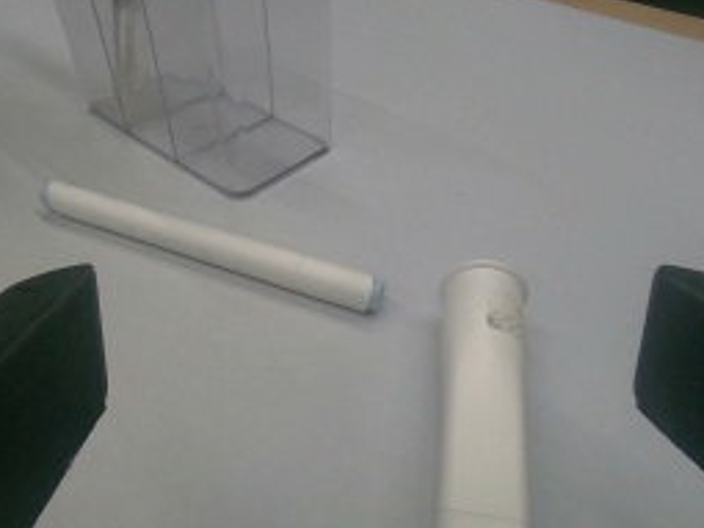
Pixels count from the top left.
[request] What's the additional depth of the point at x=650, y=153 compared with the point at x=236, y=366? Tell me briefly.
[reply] By about 96 mm.
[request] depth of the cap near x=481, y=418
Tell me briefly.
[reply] Looks like 149 mm.
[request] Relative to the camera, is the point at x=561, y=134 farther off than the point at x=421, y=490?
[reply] yes
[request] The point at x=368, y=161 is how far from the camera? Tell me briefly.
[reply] The camera is 271 mm from the point at x=368, y=161.
